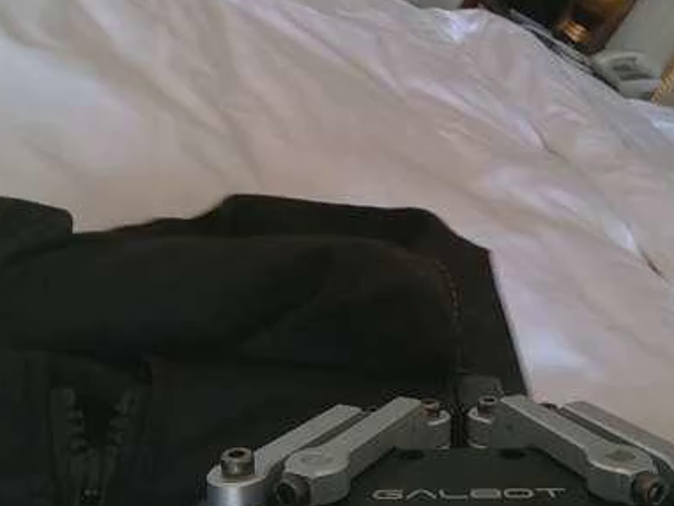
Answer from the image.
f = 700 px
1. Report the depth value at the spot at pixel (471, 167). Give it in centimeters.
79.9
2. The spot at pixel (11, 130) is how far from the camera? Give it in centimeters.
43.8
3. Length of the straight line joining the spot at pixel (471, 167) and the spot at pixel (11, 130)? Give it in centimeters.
50.5
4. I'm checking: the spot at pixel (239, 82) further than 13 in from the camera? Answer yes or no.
yes
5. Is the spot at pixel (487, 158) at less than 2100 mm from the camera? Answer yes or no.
yes
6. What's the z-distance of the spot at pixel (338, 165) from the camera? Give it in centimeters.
61.5
